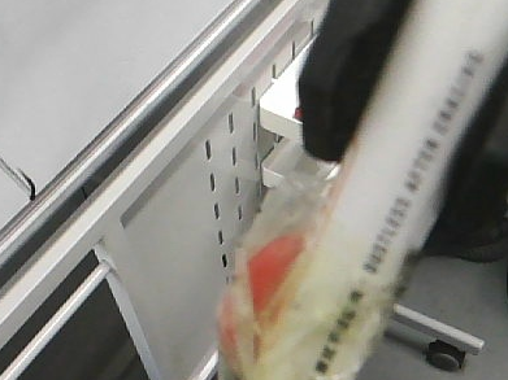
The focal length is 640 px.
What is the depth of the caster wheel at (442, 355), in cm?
114.2
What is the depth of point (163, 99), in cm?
47.6
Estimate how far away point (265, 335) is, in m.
0.09
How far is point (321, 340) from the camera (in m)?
0.08
